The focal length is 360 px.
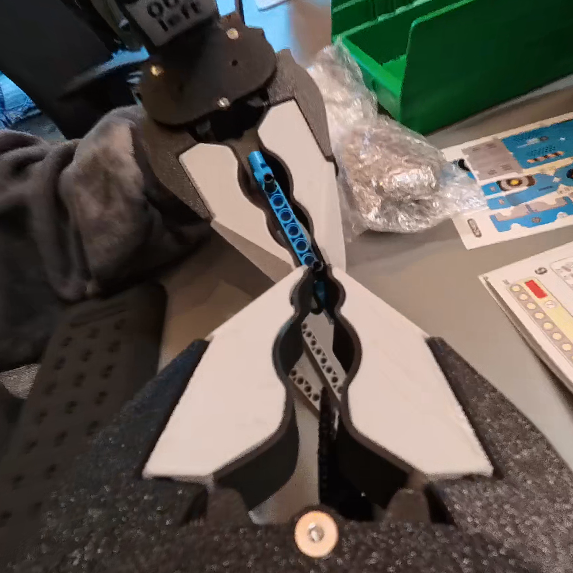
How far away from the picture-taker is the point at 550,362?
0.181 metres

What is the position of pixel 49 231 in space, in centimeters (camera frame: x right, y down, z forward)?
(-20.4, -4.5, 33.9)

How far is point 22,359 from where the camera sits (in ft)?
1.216

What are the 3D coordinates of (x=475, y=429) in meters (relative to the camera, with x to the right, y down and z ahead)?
(0.038, 0.029, 0.066)

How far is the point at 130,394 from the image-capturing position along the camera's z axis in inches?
10.12

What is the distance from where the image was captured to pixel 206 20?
0.200m

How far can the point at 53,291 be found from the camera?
1.212 feet

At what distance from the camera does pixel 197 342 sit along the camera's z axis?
97 millimetres

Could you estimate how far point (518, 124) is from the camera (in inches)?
12.76

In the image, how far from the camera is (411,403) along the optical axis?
7.3 cm

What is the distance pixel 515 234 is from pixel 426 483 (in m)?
0.250

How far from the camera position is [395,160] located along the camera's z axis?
27.6 cm

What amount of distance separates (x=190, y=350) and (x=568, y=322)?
0.700 ft

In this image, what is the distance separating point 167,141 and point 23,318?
27.7 centimetres

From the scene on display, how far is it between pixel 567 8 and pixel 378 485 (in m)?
0.419

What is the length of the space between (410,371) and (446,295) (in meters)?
0.178

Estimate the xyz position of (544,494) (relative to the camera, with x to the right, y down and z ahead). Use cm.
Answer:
(4.4, 3.5, 5.4)
